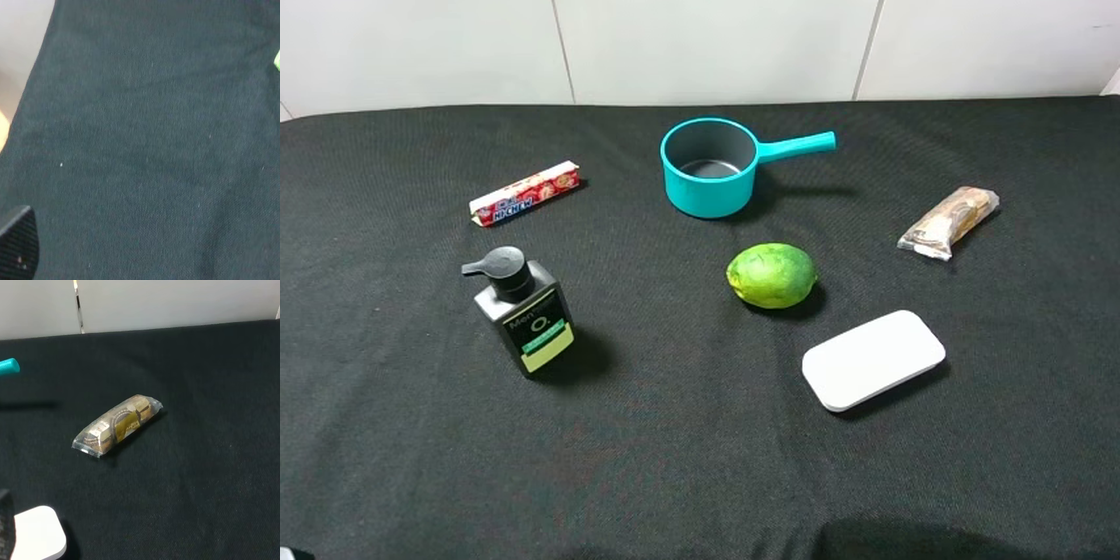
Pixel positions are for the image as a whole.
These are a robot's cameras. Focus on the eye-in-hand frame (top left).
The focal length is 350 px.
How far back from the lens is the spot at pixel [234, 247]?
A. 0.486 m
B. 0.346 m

B

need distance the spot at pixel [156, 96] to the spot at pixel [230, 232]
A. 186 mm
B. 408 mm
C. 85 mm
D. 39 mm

A

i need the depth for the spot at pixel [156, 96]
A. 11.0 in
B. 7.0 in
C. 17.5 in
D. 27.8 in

C

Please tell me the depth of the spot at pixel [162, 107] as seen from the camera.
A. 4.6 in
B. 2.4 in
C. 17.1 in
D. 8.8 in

C

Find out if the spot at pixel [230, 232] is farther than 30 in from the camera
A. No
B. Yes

A

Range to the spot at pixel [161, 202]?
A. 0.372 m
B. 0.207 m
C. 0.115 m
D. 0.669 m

A

